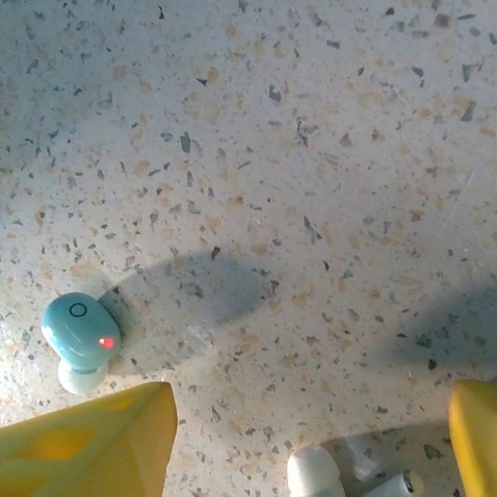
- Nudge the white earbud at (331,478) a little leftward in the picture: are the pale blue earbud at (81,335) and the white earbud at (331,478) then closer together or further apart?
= closer together
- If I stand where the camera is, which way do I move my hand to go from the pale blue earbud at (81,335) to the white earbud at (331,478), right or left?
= right
